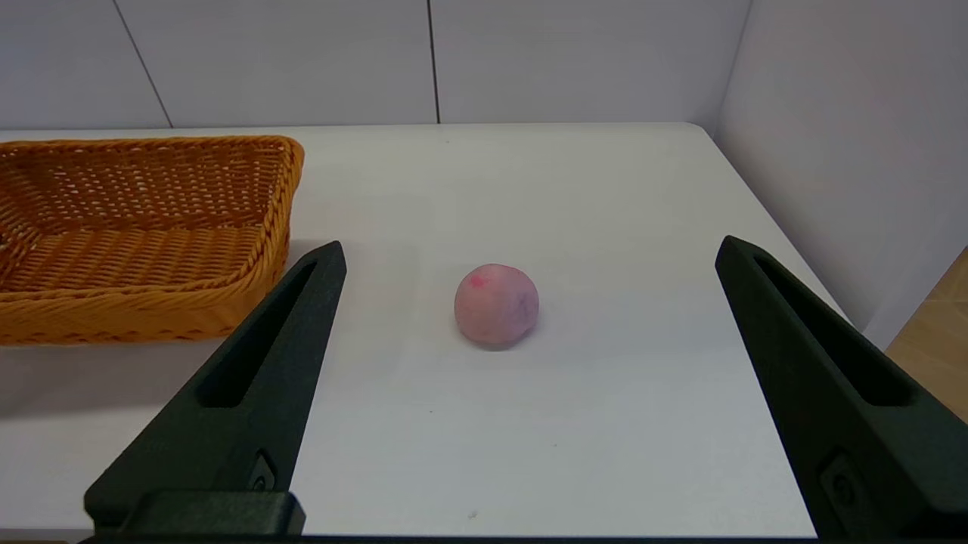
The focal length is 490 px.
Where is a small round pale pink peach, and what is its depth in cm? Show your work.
Location: (495, 301)
Edge pixels: (454, 305), (538, 305)
Span in pixels = 538 - 454 = 84 px
True span ≈ 5.6 cm
Distance from the camera = focal length * true span / span in pixels = 490 * 5.6 / 84 = 32.7 cm
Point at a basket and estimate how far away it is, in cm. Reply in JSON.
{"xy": [146, 220], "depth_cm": 44.1}
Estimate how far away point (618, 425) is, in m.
0.292
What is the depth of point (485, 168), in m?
0.566
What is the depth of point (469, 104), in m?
0.657
